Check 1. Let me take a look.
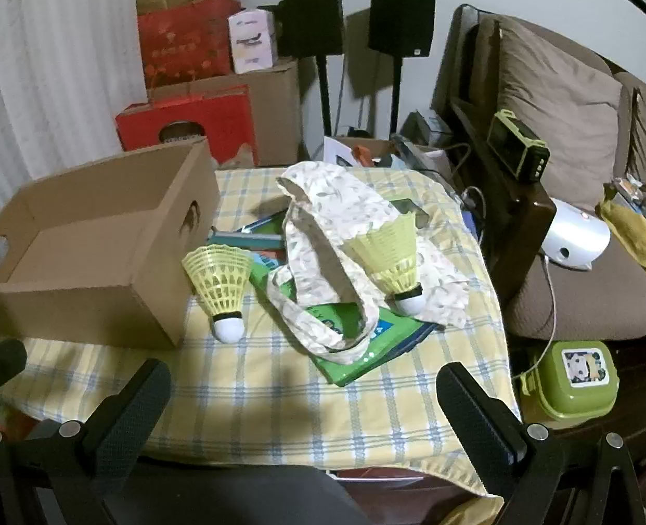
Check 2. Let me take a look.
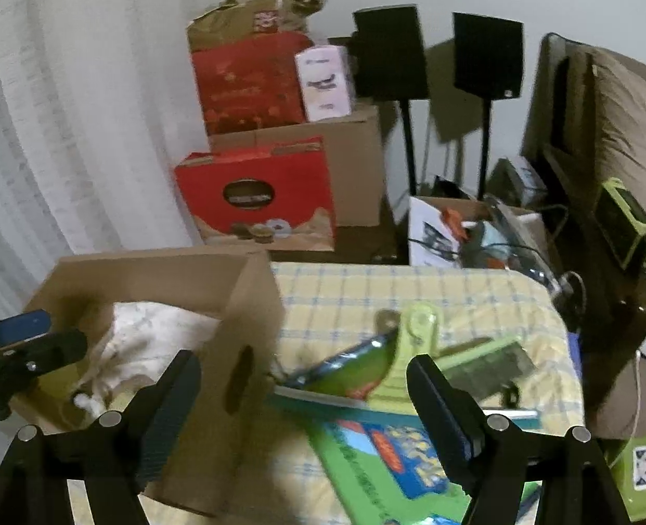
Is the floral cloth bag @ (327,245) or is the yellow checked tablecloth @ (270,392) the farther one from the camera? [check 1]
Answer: the floral cloth bag
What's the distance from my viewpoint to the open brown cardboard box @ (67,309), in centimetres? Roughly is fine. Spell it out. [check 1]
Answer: twenty centimetres
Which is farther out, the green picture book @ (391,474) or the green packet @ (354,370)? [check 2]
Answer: the green packet
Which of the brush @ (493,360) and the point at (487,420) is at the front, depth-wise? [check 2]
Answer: the point at (487,420)
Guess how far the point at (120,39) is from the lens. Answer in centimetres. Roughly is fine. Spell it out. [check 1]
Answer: forty-nine centimetres
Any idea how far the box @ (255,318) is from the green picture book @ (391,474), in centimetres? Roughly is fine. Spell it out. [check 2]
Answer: seventeen centimetres
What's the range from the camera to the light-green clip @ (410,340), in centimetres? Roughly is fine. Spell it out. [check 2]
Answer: twenty-seven centimetres
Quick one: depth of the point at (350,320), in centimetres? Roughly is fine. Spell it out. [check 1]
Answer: twenty-six centimetres
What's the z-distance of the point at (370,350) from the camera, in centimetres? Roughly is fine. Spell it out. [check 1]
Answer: twenty-four centimetres
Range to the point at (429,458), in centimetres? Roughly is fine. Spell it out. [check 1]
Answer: twenty centimetres
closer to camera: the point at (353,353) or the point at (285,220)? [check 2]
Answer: the point at (353,353)
